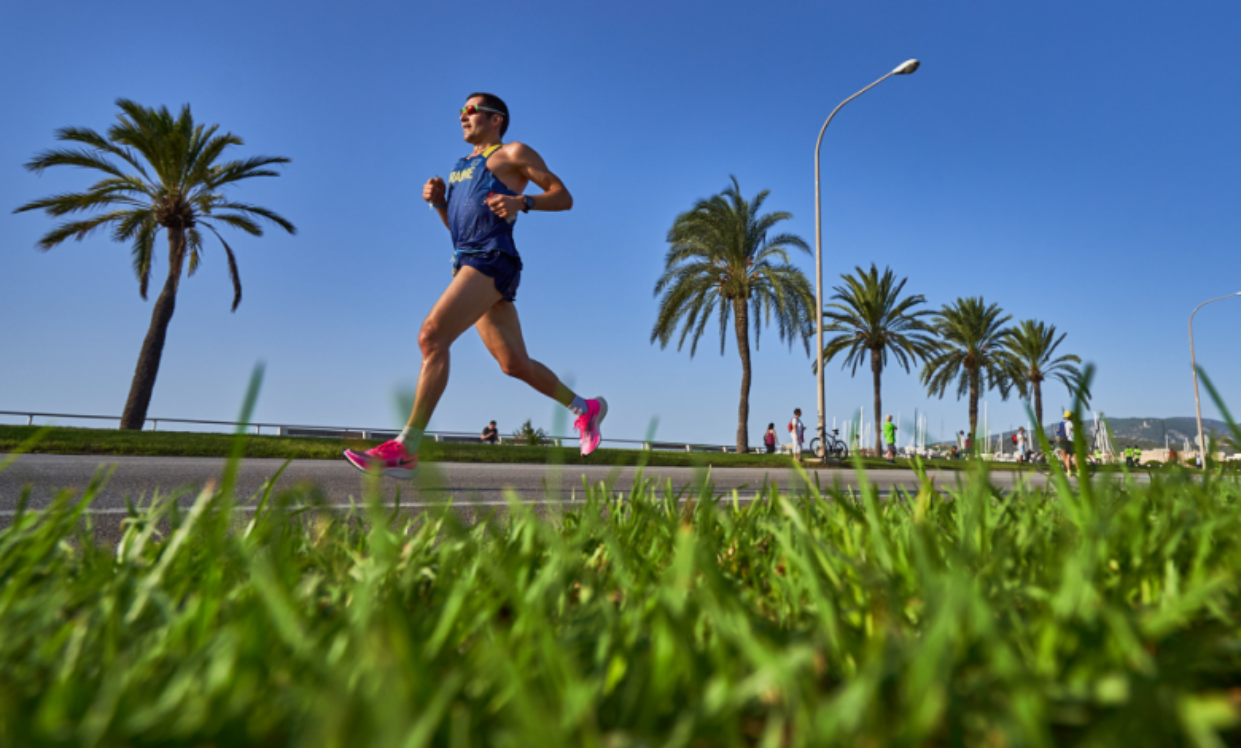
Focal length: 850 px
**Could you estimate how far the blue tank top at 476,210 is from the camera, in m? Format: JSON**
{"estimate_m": 4.14}

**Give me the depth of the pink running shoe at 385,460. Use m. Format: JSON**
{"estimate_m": 3.63}

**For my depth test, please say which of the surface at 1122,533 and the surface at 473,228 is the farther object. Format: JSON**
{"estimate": "surface at 473,228"}

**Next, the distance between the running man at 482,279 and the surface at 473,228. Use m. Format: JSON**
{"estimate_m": 0.30}

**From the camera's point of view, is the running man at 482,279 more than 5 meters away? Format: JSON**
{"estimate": false}

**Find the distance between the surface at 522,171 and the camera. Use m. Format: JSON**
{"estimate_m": 4.31}

